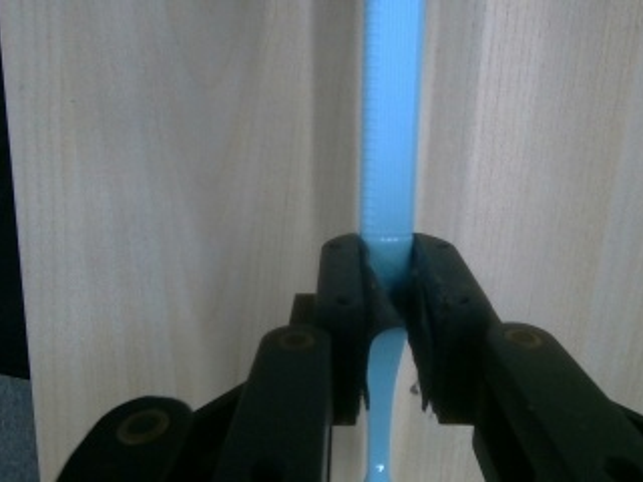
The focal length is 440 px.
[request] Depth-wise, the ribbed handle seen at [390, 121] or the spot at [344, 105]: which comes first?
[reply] The ribbed handle seen at [390, 121]
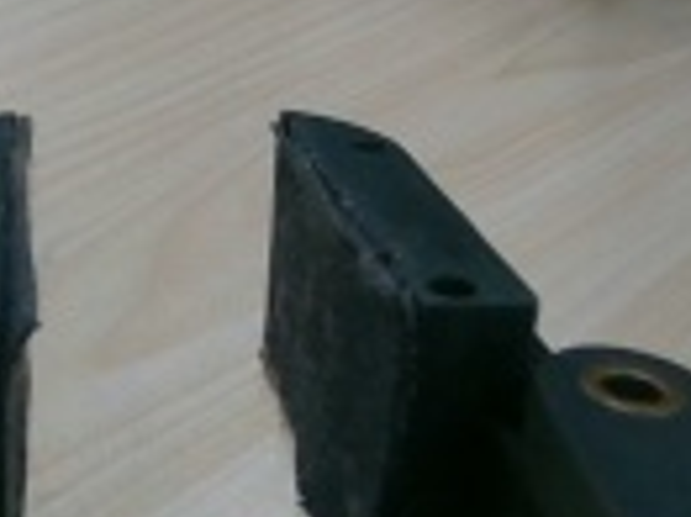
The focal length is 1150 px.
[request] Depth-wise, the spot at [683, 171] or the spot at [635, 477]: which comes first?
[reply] The spot at [635, 477]
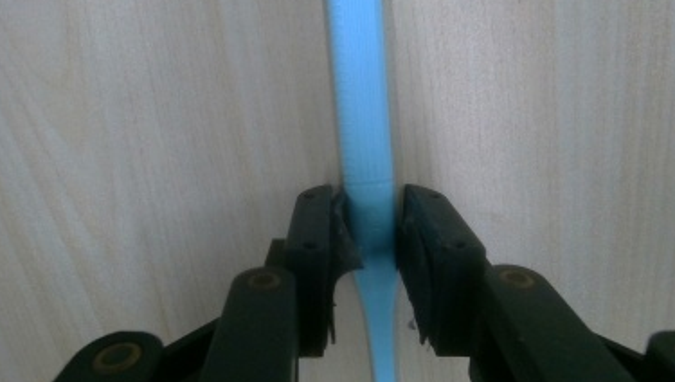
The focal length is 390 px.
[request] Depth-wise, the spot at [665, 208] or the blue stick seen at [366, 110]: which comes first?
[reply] The blue stick seen at [366, 110]
